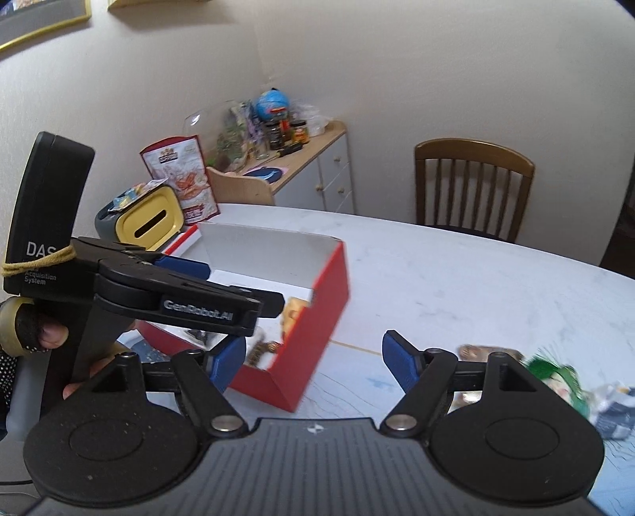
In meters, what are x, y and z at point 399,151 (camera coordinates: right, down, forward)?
(0.348, -0.462, 1.109)

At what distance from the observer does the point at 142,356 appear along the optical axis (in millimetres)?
417

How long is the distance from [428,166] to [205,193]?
79.1 centimetres

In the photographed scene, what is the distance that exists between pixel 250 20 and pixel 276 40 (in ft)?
0.524

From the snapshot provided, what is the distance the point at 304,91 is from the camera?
3.573 feet

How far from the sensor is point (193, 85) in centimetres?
80.0

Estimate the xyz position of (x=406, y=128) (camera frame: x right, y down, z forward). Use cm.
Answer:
(36.2, -53.2, 103.1)

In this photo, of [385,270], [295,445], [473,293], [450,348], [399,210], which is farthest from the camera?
[399,210]

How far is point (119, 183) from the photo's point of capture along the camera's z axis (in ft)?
2.171

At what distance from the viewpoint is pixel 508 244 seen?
49.2 cm

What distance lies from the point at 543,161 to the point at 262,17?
127.0cm

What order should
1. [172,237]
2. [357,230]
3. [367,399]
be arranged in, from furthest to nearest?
[172,237]
[357,230]
[367,399]

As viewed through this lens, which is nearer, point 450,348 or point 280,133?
point 450,348

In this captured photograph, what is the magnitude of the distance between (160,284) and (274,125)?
3.267ft

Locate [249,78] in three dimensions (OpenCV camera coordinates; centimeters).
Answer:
(-26.3, -76.5, 102.6)

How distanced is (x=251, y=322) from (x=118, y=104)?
80.8cm

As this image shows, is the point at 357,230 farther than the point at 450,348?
Yes

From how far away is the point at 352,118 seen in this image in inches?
43.27

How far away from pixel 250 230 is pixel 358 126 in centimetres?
87.3

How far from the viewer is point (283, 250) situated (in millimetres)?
456

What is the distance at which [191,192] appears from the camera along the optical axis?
675mm

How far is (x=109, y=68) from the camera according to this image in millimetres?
518
